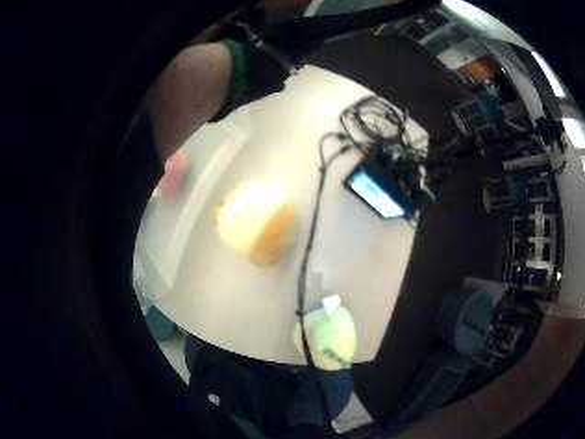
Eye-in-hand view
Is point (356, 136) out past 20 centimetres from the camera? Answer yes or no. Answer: yes
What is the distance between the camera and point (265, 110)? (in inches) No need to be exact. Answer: The depth is 11 inches.
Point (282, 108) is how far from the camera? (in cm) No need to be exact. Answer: Roughly 29 centimetres from the viewpoint.
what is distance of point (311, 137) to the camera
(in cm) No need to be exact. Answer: That's 28 centimetres.
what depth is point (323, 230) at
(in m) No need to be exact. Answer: Estimated at 0.27 metres.
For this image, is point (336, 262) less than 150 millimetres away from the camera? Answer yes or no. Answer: no
